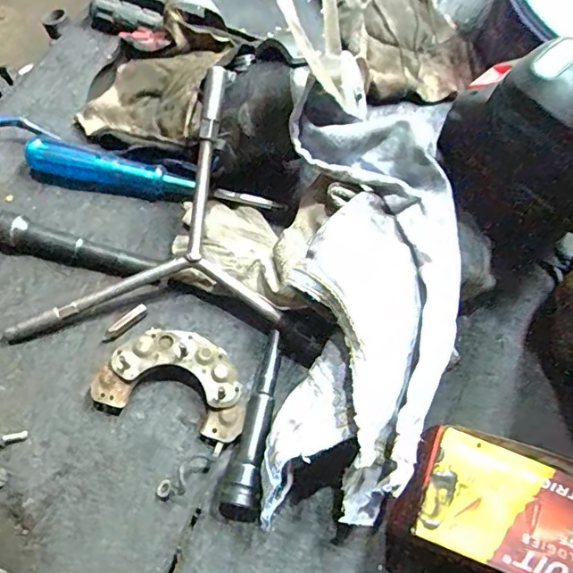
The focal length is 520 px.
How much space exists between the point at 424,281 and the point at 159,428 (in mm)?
188

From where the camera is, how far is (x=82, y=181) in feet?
1.32

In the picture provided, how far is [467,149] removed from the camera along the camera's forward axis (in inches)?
14.14

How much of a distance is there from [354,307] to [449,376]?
0.384 ft

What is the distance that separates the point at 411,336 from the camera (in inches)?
11.51

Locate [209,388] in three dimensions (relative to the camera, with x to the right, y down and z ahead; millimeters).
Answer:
(-48, 64, 323)

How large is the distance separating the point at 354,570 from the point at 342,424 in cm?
10.0

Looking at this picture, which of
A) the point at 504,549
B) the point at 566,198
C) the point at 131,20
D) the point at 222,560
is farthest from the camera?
the point at 131,20

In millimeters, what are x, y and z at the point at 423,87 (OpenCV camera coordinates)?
(119, -172, 450)

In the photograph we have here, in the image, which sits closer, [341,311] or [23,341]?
[341,311]

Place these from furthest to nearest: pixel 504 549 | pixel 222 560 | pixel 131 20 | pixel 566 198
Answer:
pixel 131 20, pixel 566 198, pixel 222 560, pixel 504 549

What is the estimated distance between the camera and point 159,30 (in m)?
0.46

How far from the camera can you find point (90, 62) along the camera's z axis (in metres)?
0.46

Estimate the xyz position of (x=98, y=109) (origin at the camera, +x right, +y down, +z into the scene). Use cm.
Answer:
(-15.6, -14.7, 43.1)

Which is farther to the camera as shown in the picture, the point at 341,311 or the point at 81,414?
the point at 81,414

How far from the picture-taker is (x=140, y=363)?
0.33 metres

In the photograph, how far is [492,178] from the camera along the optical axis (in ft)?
1.18

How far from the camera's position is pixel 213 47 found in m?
0.44

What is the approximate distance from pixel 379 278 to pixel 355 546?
0.16 m

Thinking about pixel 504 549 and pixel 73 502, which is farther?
pixel 73 502

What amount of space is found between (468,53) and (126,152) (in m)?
0.32

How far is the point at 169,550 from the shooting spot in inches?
12.02

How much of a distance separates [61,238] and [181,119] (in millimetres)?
124
